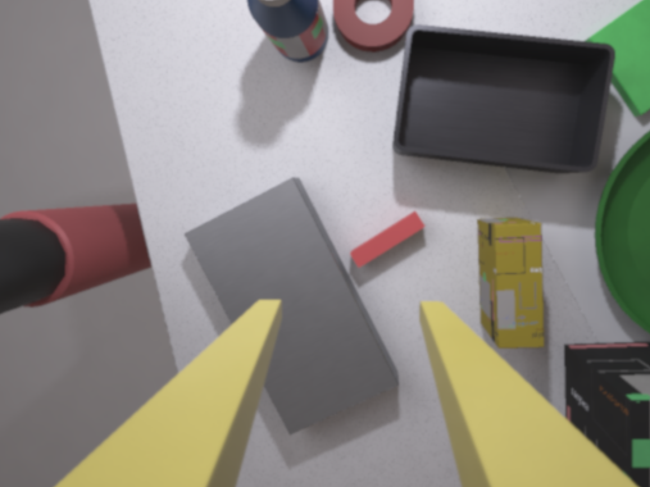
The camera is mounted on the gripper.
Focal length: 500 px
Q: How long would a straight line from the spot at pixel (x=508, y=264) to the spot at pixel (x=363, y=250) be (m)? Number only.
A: 0.122
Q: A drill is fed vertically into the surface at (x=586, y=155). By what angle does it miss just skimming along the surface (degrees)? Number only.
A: 0
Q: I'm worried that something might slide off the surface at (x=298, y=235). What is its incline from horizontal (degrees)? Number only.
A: 0
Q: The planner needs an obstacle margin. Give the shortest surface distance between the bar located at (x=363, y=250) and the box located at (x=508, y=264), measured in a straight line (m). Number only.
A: 0.048
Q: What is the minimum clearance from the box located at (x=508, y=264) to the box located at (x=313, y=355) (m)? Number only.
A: 0.087
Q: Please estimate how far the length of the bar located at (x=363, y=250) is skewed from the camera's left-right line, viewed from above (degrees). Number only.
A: 33
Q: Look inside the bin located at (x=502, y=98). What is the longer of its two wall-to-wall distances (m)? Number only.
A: 0.150
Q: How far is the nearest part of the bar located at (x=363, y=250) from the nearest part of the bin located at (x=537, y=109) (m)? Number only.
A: 0.048
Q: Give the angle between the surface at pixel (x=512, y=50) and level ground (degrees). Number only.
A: 89
